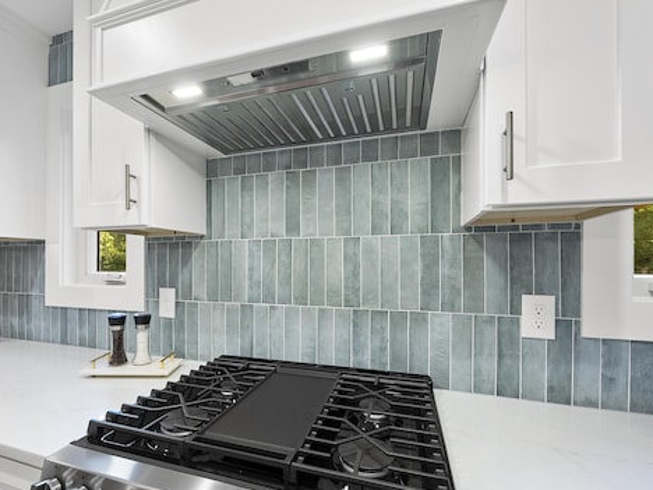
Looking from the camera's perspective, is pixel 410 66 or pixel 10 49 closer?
pixel 410 66

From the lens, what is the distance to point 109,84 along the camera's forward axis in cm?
85

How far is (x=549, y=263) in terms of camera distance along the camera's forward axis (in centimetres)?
110

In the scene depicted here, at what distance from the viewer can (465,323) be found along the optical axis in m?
1.15

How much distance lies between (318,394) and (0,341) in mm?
1745

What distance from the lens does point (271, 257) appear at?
1.33m

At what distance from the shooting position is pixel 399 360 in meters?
1.19

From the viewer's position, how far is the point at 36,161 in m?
1.61

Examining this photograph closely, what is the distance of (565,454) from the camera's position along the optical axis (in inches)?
31.7

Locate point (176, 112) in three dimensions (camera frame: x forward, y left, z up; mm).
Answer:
(1004, 423, 368)

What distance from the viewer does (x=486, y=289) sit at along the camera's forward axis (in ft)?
3.73

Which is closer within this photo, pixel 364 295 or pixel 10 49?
pixel 364 295

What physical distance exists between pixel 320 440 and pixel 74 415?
2.21 ft

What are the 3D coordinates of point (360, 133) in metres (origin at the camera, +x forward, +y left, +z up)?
(1.22, -0.10, 0.36)

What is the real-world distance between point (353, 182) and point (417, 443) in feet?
2.67

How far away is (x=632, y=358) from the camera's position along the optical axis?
41.0 inches

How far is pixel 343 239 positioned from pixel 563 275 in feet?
2.09

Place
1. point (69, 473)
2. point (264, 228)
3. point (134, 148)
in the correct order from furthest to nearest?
point (264, 228)
point (134, 148)
point (69, 473)

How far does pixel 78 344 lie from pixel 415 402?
1521 mm

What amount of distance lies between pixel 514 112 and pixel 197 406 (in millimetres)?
965

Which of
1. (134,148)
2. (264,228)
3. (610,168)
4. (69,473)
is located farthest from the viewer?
(264,228)

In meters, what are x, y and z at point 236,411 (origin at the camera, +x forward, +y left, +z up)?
(0.83, 0.22, -0.40)
